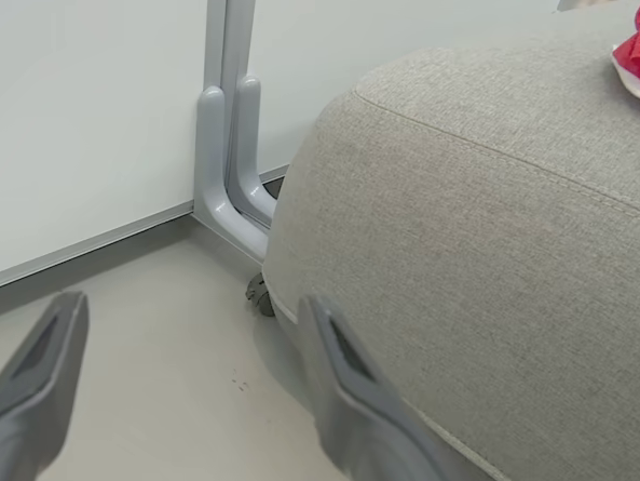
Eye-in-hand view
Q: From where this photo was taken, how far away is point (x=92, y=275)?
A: 675mm.
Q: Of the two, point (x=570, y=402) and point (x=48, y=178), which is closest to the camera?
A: Point (x=570, y=402).
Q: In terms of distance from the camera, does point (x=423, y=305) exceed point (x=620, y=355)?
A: Yes.
